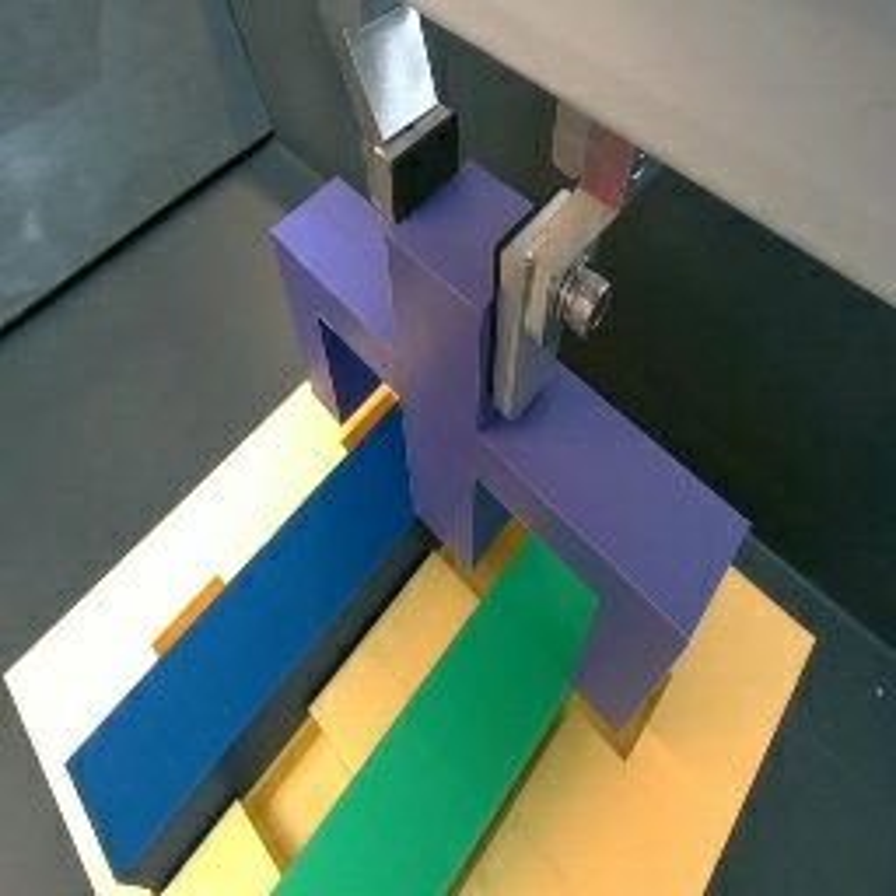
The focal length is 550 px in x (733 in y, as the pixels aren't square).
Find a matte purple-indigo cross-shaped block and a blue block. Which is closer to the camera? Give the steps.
Matte purple-indigo cross-shaped block: pixel (411, 306), depth ≈ 13.9 cm
Blue block: pixel (211, 715), depth ≈ 18.2 cm
Comparison: 13.9 < 18.2
Answer: matte purple-indigo cross-shaped block
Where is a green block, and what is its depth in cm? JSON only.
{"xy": [411, 820], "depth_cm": 16.6}
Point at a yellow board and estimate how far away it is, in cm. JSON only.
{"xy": [232, 859], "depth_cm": 18.7}
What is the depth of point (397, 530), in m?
0.210
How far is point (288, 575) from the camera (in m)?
0.203
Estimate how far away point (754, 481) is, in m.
0.281
